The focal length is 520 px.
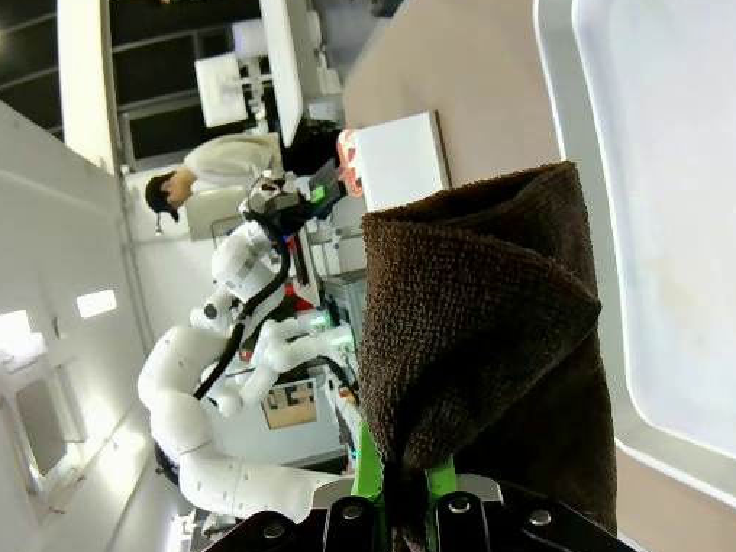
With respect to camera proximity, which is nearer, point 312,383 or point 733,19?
point 733,19

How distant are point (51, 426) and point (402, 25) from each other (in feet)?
9.863

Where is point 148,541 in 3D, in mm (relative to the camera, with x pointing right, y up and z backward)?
(-1698, -2008, -3458)

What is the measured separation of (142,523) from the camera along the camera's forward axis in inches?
137.08

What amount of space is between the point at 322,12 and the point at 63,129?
279.4 centimetres

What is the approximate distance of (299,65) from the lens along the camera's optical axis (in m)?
1.710

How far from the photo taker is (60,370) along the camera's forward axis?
2.985m

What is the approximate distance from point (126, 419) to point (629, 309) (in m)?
4.327

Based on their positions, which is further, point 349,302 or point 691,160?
point 349,302

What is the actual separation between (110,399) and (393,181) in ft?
12.612

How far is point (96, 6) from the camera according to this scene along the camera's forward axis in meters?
4.445

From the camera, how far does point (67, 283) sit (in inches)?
137.11

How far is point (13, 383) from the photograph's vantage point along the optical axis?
2370 mm

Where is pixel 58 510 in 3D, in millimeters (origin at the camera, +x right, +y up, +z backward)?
(-1729, -1280, -2380)

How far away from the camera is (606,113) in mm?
336

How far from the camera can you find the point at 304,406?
332.6 centimetres

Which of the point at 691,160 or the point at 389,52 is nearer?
the point at 691,160
